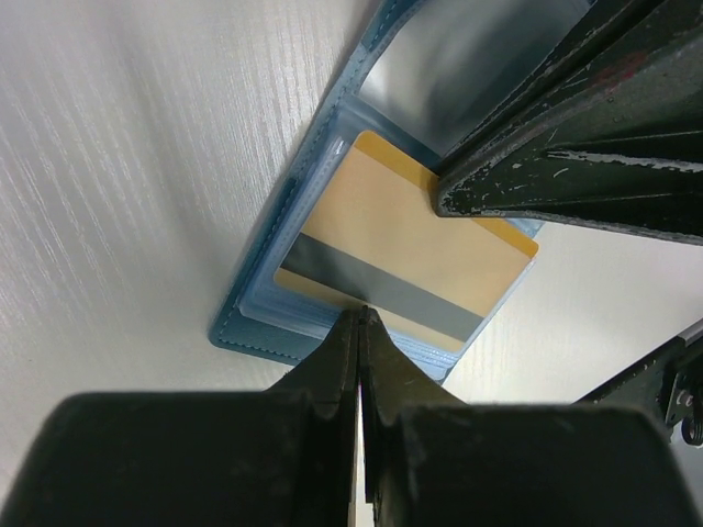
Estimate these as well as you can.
pixel [526, 333] vs pixel [58, 374], which is further away
Options: pixel [58, 374] | pixel [526, 333]
pixel [526, 333]
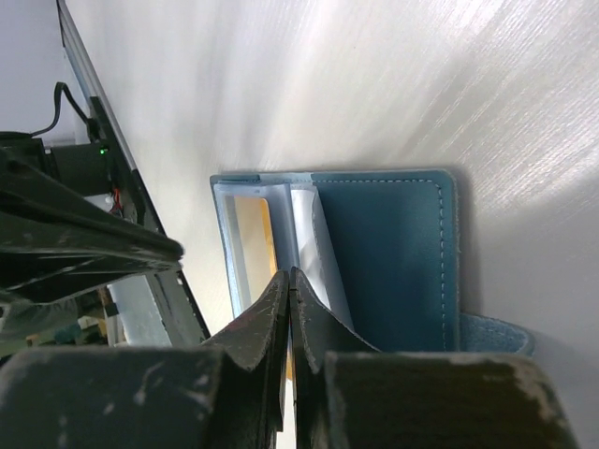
pixel [298, 260] vs pixel [243, 328], which is further away
Options: pixel [298, 260] | pixel [243, 328]
pixel [298, 260]
